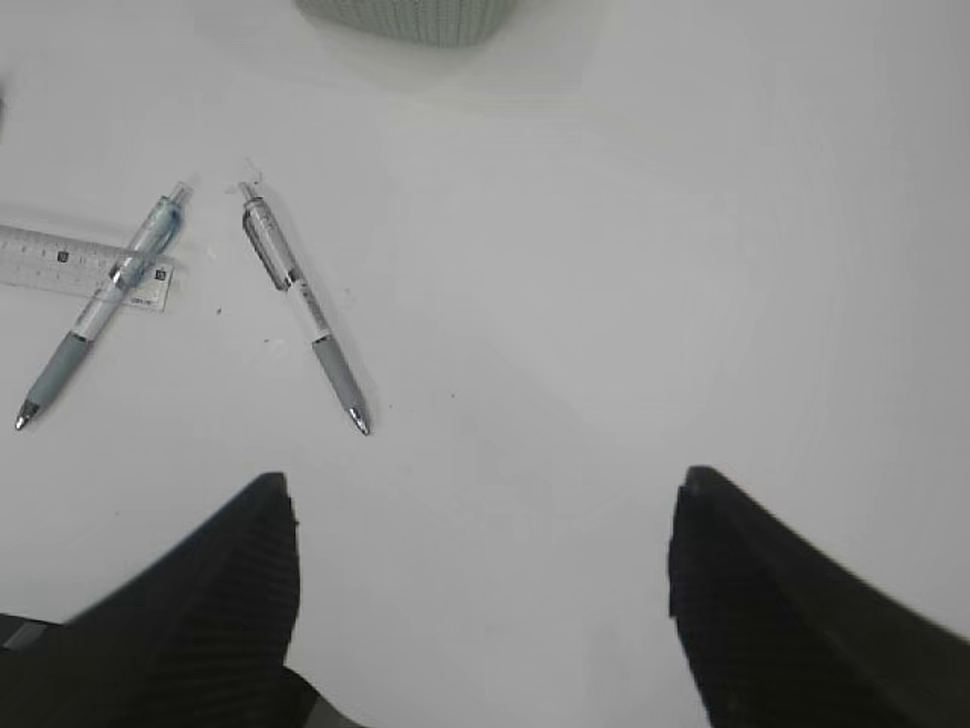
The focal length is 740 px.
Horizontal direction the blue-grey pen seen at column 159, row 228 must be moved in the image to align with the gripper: right.
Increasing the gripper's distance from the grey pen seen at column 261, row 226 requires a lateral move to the right.
